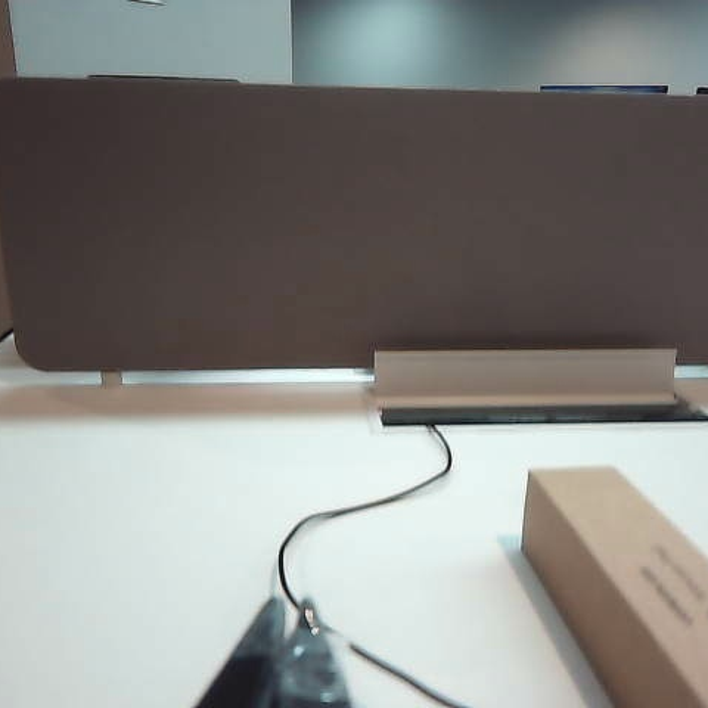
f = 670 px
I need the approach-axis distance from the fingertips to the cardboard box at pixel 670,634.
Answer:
Looks like 15.8cm.
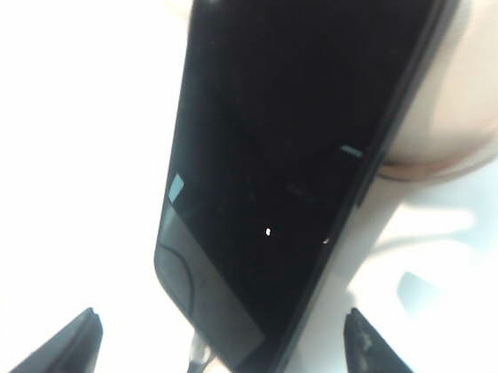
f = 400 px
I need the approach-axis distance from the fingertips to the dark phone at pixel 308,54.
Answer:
Looks like 4.7cm.
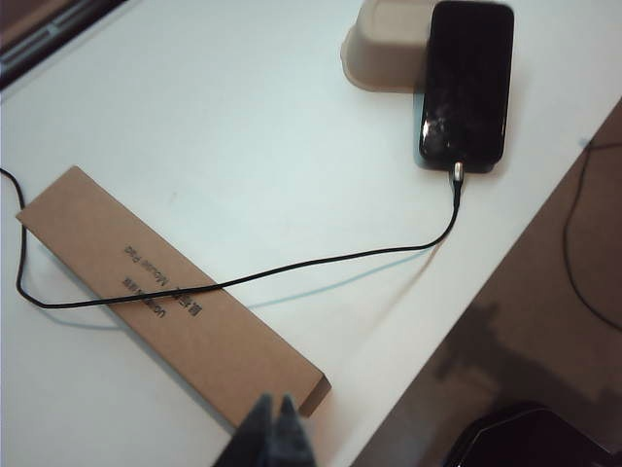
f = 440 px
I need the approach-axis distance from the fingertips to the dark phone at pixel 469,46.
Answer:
Looks like 41.7cm.
